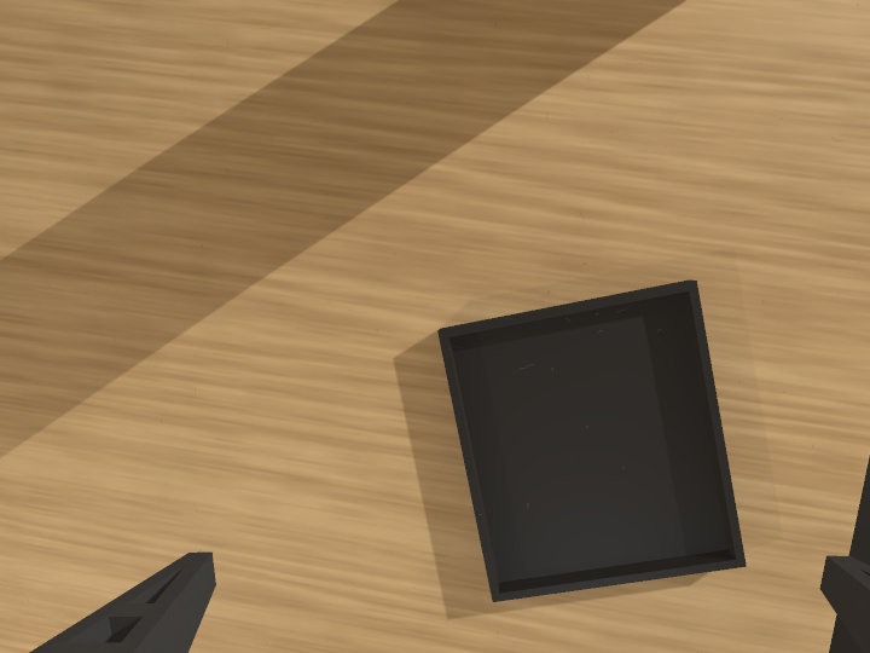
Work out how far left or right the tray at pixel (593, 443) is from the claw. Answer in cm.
right by 8.4 centimeters
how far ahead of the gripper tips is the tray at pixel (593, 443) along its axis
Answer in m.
approximately 0.277 meters
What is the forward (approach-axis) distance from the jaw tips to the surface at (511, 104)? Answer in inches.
approximately 12.8 inches
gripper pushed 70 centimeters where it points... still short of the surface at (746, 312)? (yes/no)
no
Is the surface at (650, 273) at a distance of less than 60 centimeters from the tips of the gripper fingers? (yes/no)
yes
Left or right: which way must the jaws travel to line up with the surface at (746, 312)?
right
